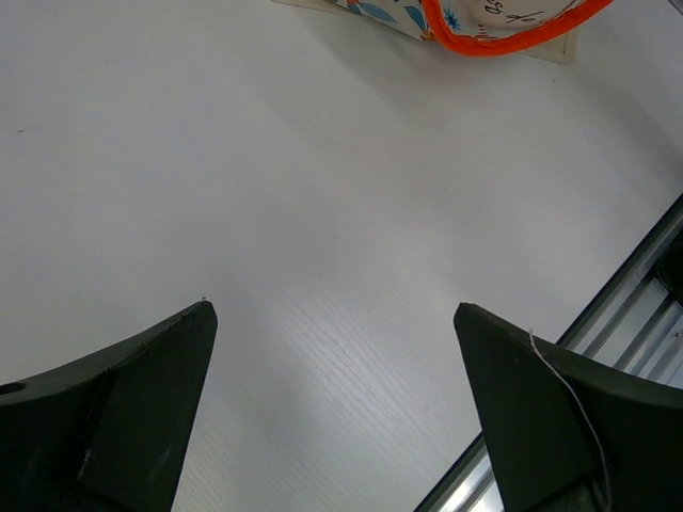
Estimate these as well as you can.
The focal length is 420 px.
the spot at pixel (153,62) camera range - 363 mm
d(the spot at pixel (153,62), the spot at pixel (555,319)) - 432 mm
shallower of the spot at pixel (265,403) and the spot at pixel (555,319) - the spot at pixel (265,403)
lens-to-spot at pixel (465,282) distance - 375 mm
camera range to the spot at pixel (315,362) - 331 mm
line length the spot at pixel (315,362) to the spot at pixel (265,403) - 49 mm
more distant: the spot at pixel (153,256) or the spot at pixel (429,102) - the spot at pixel (429,102)
